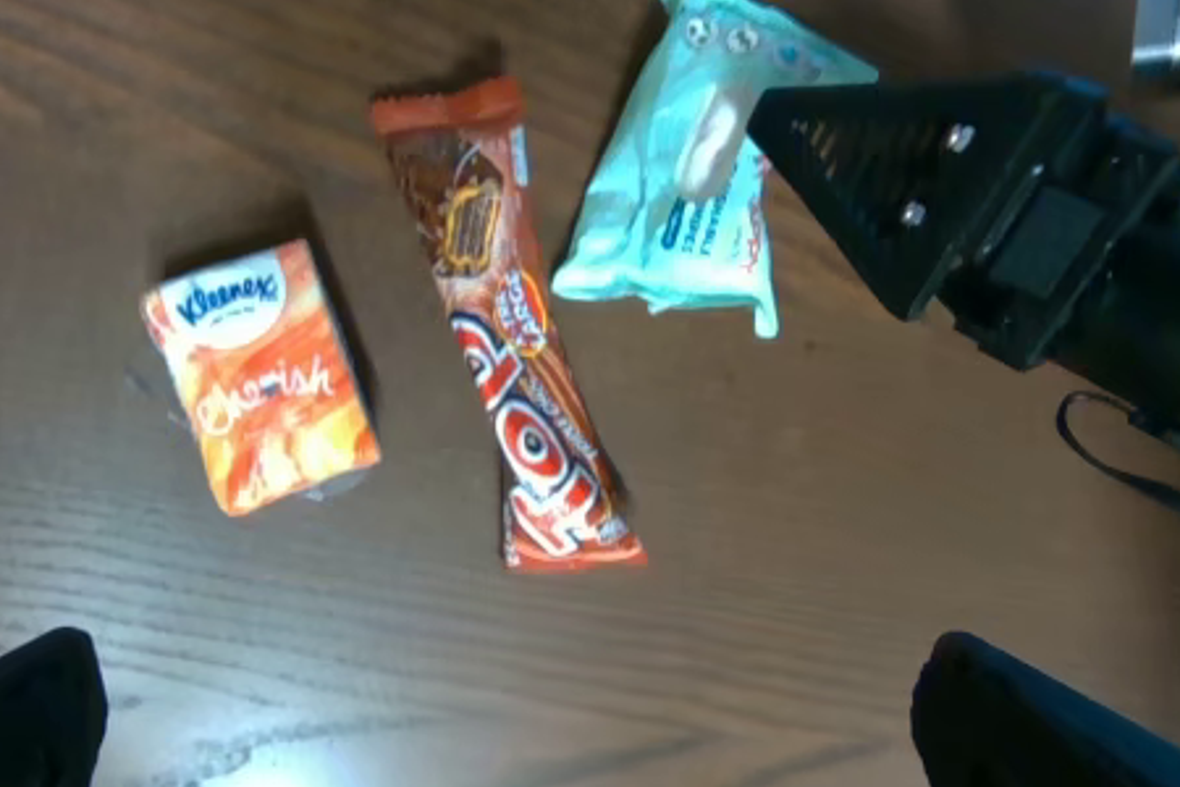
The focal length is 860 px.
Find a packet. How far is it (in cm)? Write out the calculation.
Position in the image: (672, 234)
Edge pixels: (670, 308), (771, 10)
Span in the image = √((771 − 670)² + (308 − 10)²) = 315 px
Real span ≈ 10.9 cm
Distance = focal length × real span ÷ span in the image = 860 × 10.9 ÷ 315 = 29.8 cm
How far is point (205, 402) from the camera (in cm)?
25.4
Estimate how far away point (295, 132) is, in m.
0.286
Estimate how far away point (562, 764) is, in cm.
32.9
